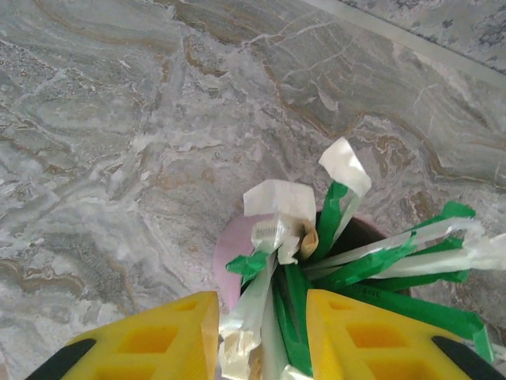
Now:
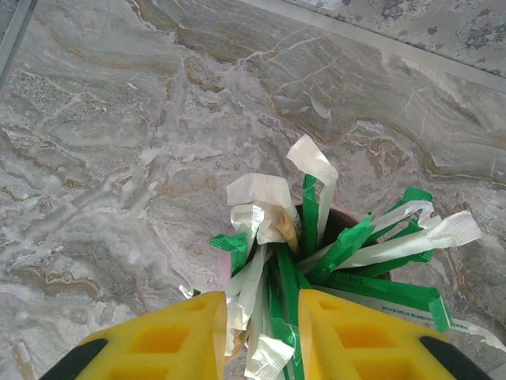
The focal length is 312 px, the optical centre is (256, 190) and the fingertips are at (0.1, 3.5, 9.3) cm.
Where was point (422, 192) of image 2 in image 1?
[462, 207]
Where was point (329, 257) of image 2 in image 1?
[348, 271]
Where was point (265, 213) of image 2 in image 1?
[290, 229]
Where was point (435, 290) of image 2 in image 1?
[473, 316]
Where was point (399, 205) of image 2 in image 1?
[437, 220]
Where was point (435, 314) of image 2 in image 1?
[479, 344]
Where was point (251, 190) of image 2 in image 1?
[274, 200]
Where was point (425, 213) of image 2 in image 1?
[473, 234]
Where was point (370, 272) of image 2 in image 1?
[389, 286]
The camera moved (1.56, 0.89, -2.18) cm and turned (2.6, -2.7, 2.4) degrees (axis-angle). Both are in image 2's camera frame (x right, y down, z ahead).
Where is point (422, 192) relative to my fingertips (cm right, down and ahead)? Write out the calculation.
In image 1: (462, 207)
Lens distortion: small
Without the rotation = (462, 207) rotated by (-2.6, 2.7, -2.4) degrees = (485, 213)
Shift in x = 485 - 422 = 63 px
Pixels from centre = 485 - 256 = 229 px
Depth = (focal length × move right - pixels from centre × move ahead) / shift = (312 × 1.56 - 229 × (-2.18)) / 63 = (486.72 - (-499.22)) / 63 = 985.94 / 63 = 15.6 cm
Right of the camera = (x - centre x) × depth / focal length = (422 - 256) × 15.6 / 312 = 8.3 cm
Down from the camera = (y - centre y) × depth / focal length = (192 - 190) × 15.6 / 312 = 0.1 cm
From the fingertips = (right, down, depth) - fingertips = (8.3, 0.1, 15.6) - (0.1, 3.5, 9.3) = (8.2, -3.4, 6.3) cm
Between the fingers? no
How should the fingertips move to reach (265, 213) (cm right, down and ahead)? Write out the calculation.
In image 1: (290, 229)
Lens distortion: small
Without the rotation = (290, 229) rotated by (-2.6, 2.7, -2.4) degrees = (307, 242)
Shift in x = 307 - 265 = 42 px
Pixels from centre = 307 - 256 = 51 px
Depth = (focal length × move right - pixels from centre × move ahead) / shift = (312 × 1.56 - 51 × (-2.18)) / 42 = (486.72 - (-111.18)) / 42 = 597.9 / 42 = 14.2 cm
Right of the camera = (x - centre x) × depth / focal length = (265 - 256) × 14.2 / 312 = 0.4 cm
Down from the camera = (y - centre y) × depth / focal length = (213 - 190) × 14.2 / 312 = 1.0 cm
From the fingertips = (right, down, depth) - fingertips = (0.4, 1.0, 14.2) - (0.1, 3.5, 9.3) = (0.3, -2.5, 4.9) cm
Between the fingers? no
